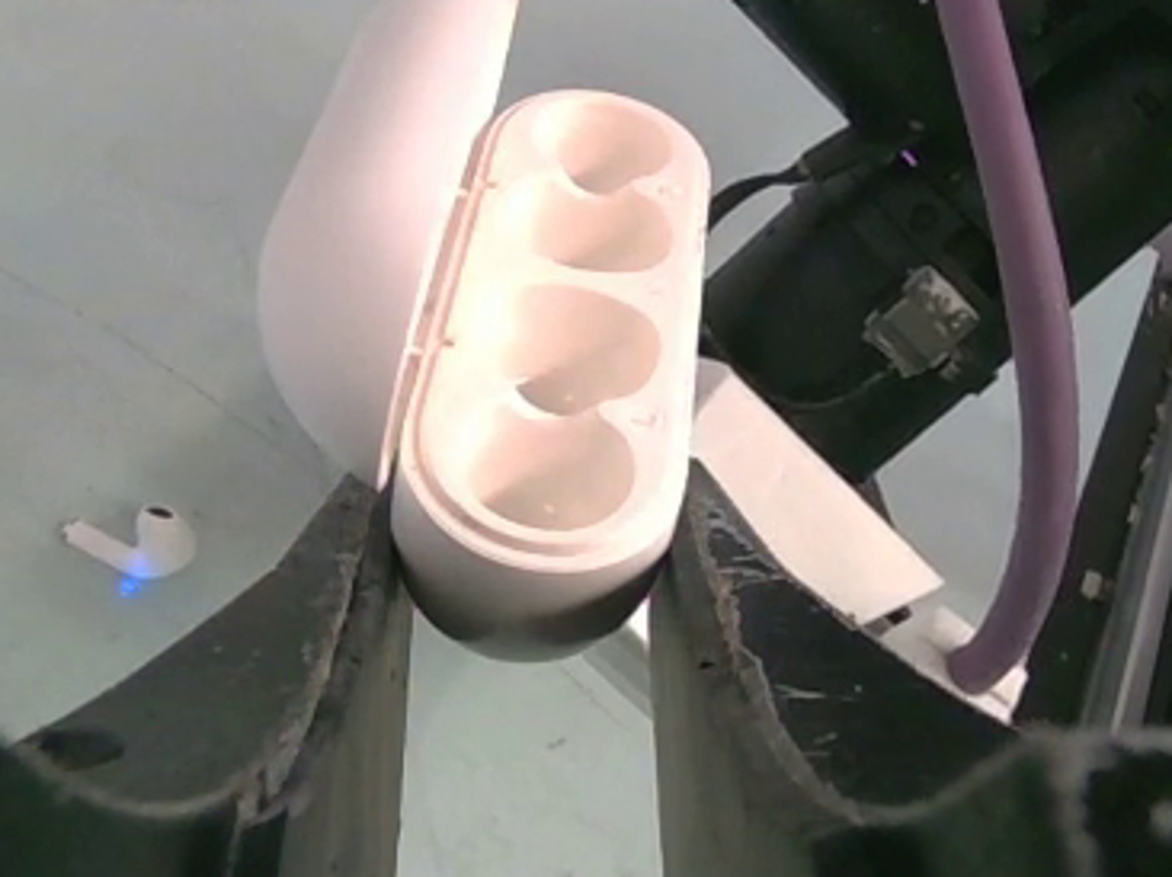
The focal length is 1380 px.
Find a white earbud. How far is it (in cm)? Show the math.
Pixel: (155, 555)
Edge pixels: (68, 542), (193, 542)
Span in the image = 193 - 68 = 125 px
Actual span ~ 3.0 cm
Depth = focal length * actual span / span in the image = 1380 * 3.0 / 125 = 33.1 cm
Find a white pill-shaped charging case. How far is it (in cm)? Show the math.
Pixel: (485, 238)
Edge pixels: (262, 284), (699, 314)
Span in the image = sqrt((699 - 262)**2 + (314 - 284)**2) = 438 px
Actual span ~ 4.0 cm
Depth = focal length * actual span / span in the image = 1380 * 4.0 / 438 = 12.6 cm
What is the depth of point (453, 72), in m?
0.124
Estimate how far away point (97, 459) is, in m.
0.361
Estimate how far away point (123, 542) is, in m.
0.345
